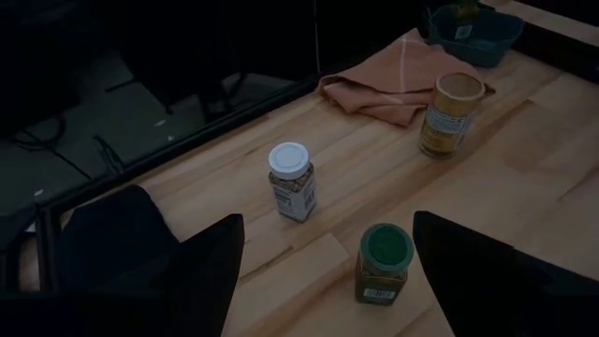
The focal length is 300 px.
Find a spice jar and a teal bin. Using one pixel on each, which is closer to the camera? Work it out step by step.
Spice jar: pixel (292, 168), depth ≈ 32.5 cm
Teal bin: pixel (481, 50), depth ≈ 55.5 cm
Depths: 32.5 < 55.5
Answer: spice jar
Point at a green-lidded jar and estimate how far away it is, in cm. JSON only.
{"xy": [386, 254], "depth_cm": 25.7}
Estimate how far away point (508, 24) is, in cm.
58.5
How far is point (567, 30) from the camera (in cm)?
63.6
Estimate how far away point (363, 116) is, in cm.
52.1
